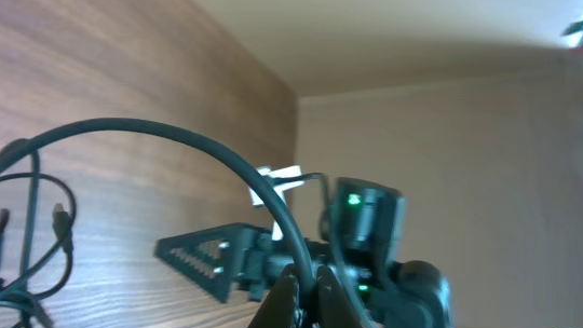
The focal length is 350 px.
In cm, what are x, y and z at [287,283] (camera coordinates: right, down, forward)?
(-0.1, 2.7, 8.0)

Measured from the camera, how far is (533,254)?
0.771 m

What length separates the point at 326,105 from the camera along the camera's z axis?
3.592 feet

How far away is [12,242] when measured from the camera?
0.425 m

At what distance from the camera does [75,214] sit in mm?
490

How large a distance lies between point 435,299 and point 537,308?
64.5cm

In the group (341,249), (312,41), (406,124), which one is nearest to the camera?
(341,249)

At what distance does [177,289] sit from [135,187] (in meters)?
0.208

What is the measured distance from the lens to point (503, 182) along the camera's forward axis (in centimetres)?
82.9

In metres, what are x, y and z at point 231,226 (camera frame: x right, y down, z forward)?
(-0.051, 0.053, 0.305)

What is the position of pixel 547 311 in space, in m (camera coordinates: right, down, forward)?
(0.564, 0.325, 0.737)

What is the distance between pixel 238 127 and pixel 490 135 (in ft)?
2.088

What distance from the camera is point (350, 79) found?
3.283ft

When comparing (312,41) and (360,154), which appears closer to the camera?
(312,41)

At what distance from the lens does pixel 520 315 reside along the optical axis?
757 millimetres

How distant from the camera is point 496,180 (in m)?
0.837

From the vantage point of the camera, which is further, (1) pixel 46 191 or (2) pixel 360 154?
(2) pixel 360 154

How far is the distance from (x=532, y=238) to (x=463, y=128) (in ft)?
1.018

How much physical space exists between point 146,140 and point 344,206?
402 mm

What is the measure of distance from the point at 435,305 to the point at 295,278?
26.9 cm

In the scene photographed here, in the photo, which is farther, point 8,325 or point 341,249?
point 8,325

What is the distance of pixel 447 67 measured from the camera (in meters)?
0.913

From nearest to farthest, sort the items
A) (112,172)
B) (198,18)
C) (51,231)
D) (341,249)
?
(341,249) → (51,231) → (112,172) → (198,18)
